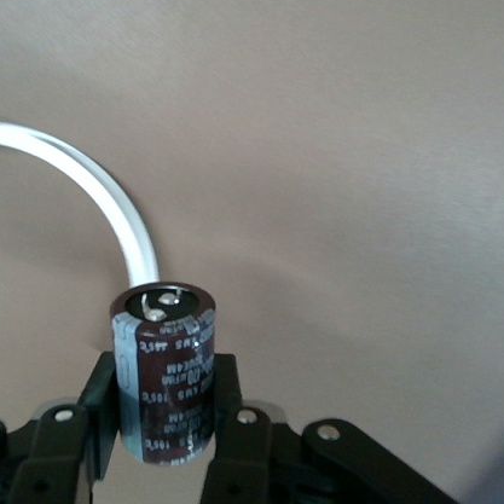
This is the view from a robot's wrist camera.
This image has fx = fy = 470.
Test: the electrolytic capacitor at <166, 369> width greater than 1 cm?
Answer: yes
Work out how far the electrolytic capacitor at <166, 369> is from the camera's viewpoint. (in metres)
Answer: 0.125
